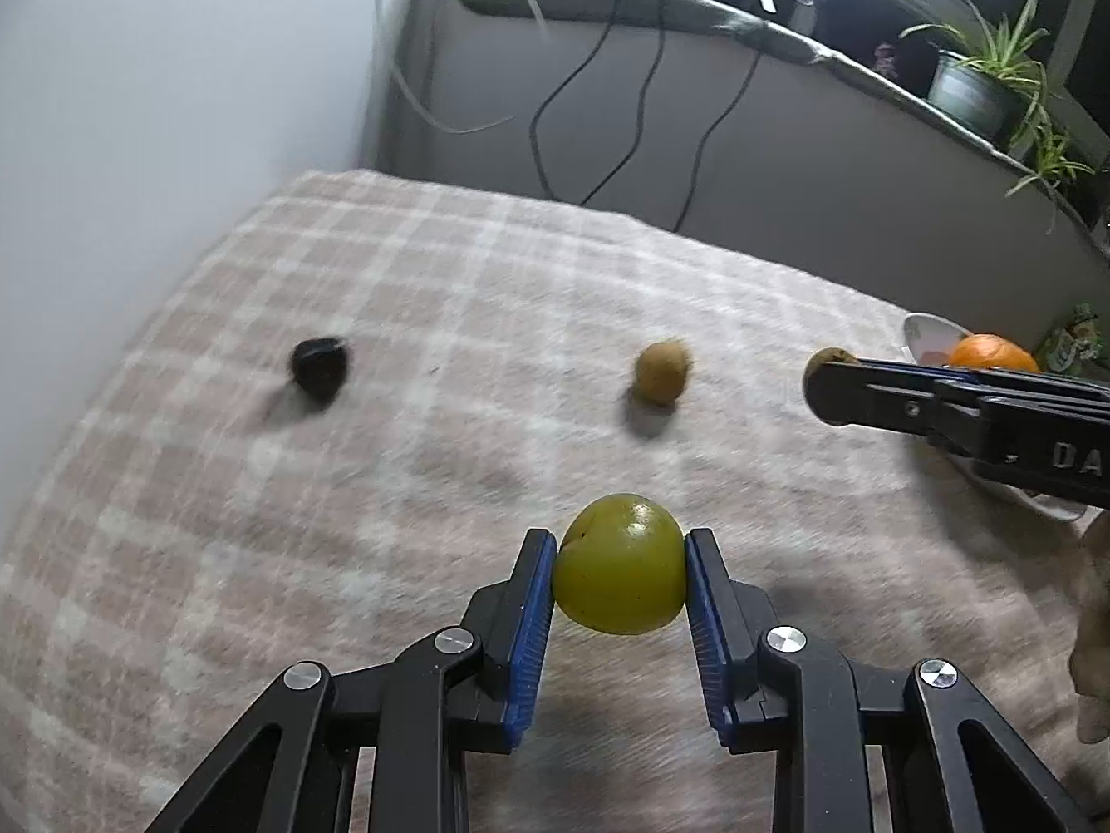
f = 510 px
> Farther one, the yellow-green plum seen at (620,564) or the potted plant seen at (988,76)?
potted plant
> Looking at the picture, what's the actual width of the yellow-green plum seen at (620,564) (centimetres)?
2.9
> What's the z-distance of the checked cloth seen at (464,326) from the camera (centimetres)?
22.1
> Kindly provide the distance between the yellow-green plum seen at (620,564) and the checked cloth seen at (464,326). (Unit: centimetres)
15.2
